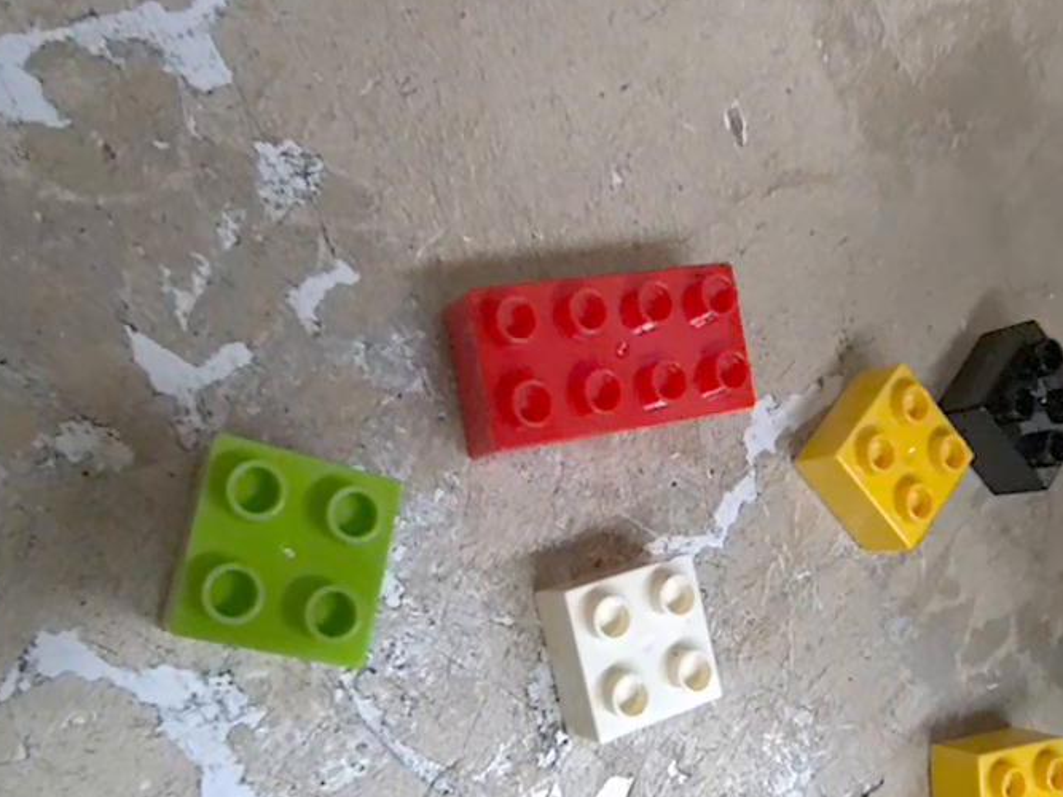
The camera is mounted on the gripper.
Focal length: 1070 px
After a pan to centre the yellow brick at <878, 464> that stops halfway, on which side of centre does the yellow brick at <878, 464> remain, left or right?
right
For the longest reach from an image edge to the yellow brick at <878, 464>, should the arm enter from the right or left edge?
left
